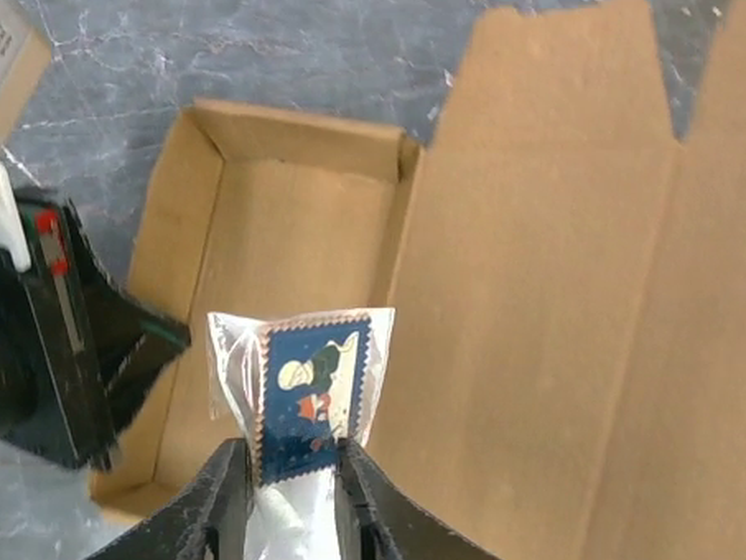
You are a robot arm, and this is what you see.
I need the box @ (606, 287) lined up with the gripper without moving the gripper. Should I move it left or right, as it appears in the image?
left
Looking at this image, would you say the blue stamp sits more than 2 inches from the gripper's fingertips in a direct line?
No.
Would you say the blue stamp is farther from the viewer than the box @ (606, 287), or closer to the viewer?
closer
